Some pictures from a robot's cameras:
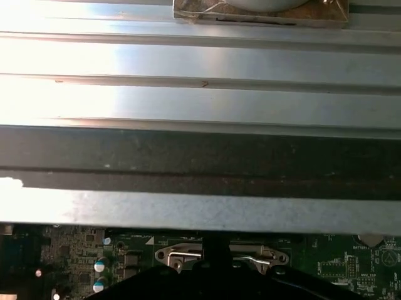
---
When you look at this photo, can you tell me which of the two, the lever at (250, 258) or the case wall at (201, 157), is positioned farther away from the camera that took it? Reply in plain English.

Farther: the lever

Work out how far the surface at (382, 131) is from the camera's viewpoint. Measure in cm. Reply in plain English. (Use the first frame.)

Somewhere near 22.7 cm.

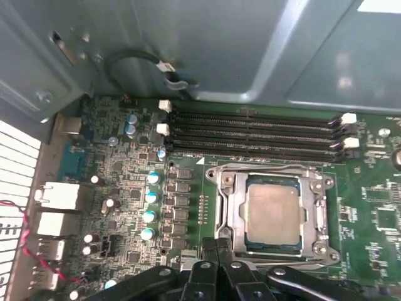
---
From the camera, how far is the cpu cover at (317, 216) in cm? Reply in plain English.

That's 18.6 cm.

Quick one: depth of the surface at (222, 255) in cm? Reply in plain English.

Its depth is about 12.9 cm.

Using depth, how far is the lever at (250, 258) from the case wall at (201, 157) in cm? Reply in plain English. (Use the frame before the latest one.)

The distance is about 16.9 cm.

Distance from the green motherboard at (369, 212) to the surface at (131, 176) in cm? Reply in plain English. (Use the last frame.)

It's about 19.0 cm.

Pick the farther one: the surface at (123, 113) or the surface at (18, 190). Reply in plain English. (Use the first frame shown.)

That would be the surface at (123, 113).

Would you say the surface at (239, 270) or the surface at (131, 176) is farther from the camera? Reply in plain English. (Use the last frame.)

Farther: the surface at (131, 176)

